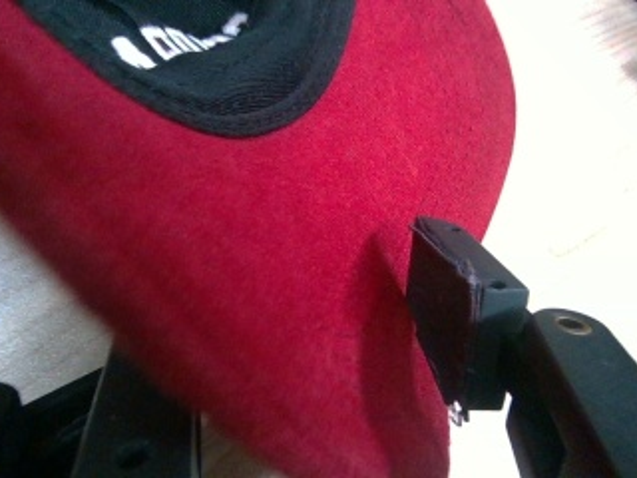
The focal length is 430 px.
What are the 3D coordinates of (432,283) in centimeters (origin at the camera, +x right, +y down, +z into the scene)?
(2.3, 0.9, 8.9)

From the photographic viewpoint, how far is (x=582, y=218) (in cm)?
17.8

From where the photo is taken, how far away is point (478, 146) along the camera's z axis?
17.2cm

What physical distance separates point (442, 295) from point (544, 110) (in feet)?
0.50

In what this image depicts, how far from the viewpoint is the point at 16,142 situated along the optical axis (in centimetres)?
8.1

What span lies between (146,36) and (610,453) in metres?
0.13

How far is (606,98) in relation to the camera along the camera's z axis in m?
0.22

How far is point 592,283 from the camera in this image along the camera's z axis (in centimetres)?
16.6

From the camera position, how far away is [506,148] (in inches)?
7.00

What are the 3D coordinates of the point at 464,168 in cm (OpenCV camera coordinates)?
(5.5, -2.7, 16.5)

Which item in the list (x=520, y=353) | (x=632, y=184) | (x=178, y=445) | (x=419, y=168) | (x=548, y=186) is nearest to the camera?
(x=178, y=445)

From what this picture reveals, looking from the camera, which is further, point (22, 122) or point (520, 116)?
point (520, 116)

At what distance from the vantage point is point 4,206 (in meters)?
0.08

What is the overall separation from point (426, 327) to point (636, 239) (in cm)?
14.5

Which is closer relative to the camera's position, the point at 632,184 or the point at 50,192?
the point at 50,192

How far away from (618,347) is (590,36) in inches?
9.39

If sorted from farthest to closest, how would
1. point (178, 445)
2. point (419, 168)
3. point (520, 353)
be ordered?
point (419, 168) → point (520, 353) → point (178, 445)

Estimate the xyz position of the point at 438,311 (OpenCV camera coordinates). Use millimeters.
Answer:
(24, 14, 87)

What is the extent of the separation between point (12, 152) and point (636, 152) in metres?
0.25

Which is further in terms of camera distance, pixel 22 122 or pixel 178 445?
pixel 22 122

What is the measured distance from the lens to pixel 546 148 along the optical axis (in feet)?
0.61

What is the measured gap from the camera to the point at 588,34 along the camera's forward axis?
24.2 cm
